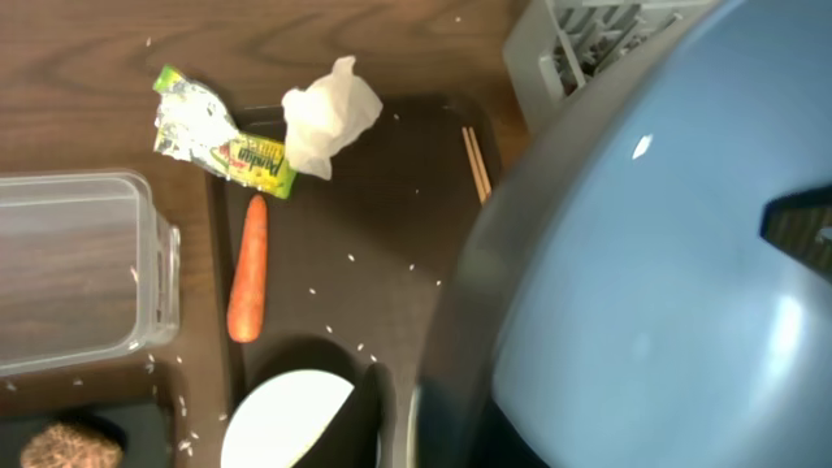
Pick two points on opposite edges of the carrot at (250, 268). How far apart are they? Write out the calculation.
Physical size ≈ 13.7 cm
Endpoints: (242, 342), (258, 195)
Size in the image = √((258 − 242)² + (342 − 195)²) = 148 px
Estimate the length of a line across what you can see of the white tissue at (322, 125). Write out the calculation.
Physical size ≈ 10.9 cm
Endpoints: (285, 150), (373, 93)
Size in the image = √((373 − 285)² + (150 − 93)²) = 105 px
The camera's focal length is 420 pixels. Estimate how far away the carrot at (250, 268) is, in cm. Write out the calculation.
Distance = focal length × physical size / size in the image = 420 × 13.7 / 148 = 38.9 cm
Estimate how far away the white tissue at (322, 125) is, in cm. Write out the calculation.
Distance = focal length × physical size / size in the image = 420 × 10.9 / 105 = 43.6 cm
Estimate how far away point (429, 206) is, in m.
0.446
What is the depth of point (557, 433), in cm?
12.7
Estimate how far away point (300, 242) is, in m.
0.411
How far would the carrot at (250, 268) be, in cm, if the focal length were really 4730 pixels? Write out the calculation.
Distance = focal length × physical size / size in the image = 4730 × 13.7 / 148 = 437.8 cm
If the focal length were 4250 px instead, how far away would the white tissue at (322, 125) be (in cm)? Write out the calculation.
Distance = focal length × physical size / size in the image = 4250 × 10.9 / 105 = 441.2 cm
